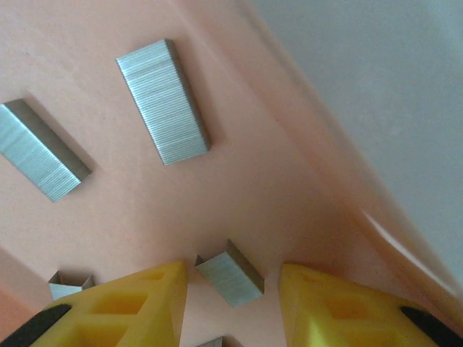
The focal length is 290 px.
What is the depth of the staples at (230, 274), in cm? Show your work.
Physical size ≈ 1.4 cm
Edge pixels: (214, 288), (247, 260)
Size in pixels = √((247 - 214)² + (288 - 260)²) = 43 px
Depth = focal length · physical size / size in pixels = 290 · 1.4 / 43 = 9.4 cm
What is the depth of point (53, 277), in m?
0.097
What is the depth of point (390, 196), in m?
0.075
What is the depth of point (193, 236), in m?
0.086
